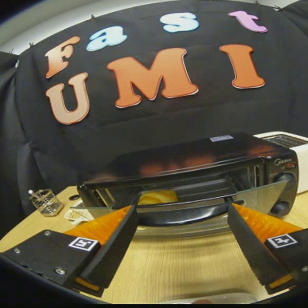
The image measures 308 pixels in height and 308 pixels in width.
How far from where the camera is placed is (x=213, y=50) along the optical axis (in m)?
0.61

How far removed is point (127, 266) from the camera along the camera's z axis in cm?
27.1

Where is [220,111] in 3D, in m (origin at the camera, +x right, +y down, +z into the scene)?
(0.284, -0.215, 0.699)

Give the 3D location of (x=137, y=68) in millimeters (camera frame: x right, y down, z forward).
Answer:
(-86, -439, 690)

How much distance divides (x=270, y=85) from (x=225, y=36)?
0.35 meters

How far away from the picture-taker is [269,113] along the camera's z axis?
660 mm

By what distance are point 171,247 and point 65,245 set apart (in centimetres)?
29.3

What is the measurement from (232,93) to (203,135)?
0.854 feet

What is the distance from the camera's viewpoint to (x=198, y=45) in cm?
61.3

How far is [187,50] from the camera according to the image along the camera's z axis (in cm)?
63.0

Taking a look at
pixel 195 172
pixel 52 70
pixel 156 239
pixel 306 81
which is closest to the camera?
pixel 195 172

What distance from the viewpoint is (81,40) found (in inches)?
26.80

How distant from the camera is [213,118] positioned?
2.345ft

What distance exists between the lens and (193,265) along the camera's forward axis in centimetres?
24.7

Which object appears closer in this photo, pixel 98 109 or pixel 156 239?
pixel 156 239

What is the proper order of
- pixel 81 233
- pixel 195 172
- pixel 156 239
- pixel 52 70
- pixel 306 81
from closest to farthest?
pixel 81 233
pixel 195 172
pixel 156 239
pixel 306 81
pixel 52 70

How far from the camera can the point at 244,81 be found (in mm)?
639

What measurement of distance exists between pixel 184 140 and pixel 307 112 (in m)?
0.68

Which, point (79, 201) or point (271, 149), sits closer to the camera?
point (271, 149)

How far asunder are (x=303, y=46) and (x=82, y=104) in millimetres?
1249

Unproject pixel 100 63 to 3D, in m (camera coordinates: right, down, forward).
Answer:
(-0.282, -0.497, 0.708)

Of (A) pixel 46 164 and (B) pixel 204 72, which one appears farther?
(A) pixel 46 164

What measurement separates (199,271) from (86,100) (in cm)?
87.1
